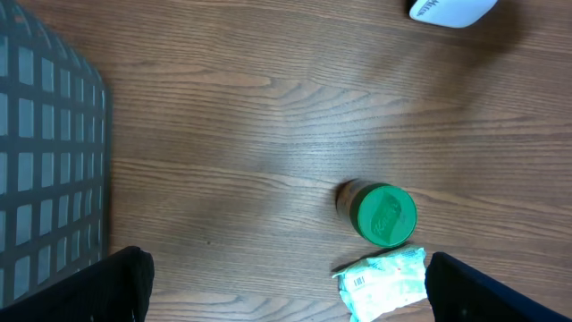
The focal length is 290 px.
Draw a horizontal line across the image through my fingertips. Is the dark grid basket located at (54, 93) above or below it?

Above

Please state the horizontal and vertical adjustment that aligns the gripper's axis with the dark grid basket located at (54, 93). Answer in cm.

Left: 18 centimetres, up: 2 centimetres

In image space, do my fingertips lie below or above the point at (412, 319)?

Above

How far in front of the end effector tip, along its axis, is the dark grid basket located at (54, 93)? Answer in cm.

16 centimetres

